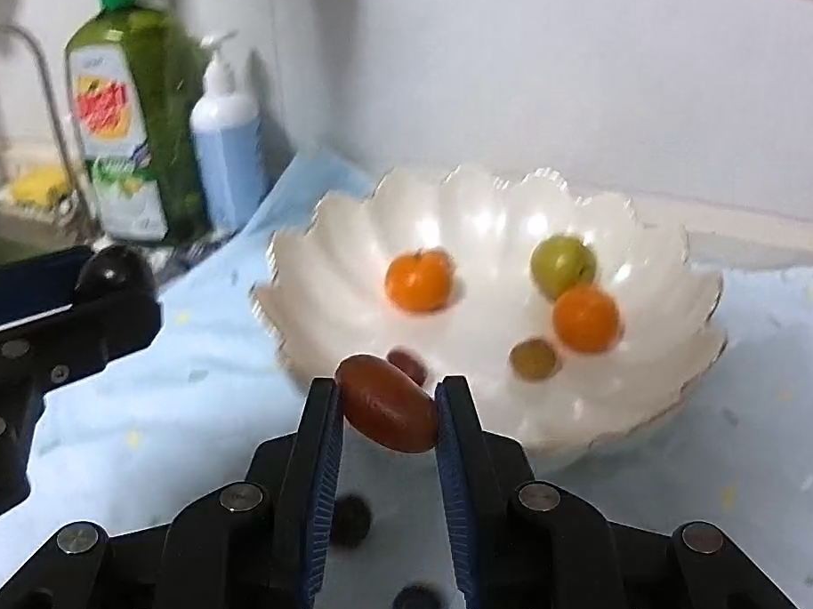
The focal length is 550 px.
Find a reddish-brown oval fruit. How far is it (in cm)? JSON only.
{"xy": [389, 402], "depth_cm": 11.7}
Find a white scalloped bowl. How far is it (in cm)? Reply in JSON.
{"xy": [673, 274], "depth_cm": 33.3}
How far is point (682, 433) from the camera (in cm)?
28.0
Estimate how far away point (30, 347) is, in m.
0.108
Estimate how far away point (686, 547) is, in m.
0.061
